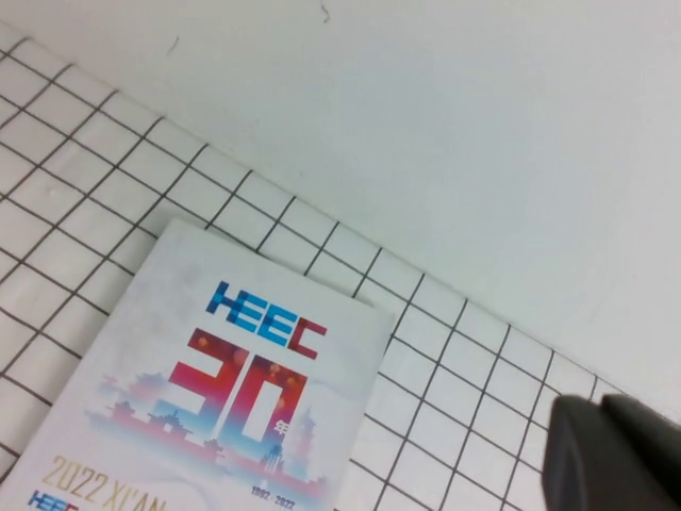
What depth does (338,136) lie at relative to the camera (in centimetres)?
54.5

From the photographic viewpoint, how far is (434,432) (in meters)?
0.557

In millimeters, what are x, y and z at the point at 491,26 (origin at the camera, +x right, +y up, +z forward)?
(94, 151, 403)

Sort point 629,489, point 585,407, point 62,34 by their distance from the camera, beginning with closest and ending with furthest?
point 629,489 → point 585,407 → point 62,34

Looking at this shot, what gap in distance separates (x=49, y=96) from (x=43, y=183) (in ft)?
0.320

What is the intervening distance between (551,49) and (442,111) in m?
0.098

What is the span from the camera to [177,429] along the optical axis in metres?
0.481

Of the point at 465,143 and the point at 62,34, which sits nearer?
the point at 465,143

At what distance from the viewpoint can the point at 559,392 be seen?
617 mm

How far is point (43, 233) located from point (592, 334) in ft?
1.596

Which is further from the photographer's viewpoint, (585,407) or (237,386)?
(237,386)

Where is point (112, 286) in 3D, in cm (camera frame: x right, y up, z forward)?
(-18.5, -1.4, 53.2)

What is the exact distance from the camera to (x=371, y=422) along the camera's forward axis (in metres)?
0.545

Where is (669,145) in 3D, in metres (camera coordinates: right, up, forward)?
(0.207, 0.078, 0.408)

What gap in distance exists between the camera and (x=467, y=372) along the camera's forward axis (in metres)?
0.596

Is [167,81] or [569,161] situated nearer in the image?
[569,161]

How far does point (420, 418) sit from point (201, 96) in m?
0.347

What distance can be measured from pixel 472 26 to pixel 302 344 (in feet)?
0.920

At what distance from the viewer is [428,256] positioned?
0.611 meters

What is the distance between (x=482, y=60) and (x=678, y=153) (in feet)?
0.449

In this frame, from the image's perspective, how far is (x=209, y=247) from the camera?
563mm

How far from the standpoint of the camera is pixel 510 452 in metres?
0.571

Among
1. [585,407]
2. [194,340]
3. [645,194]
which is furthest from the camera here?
[194,340]
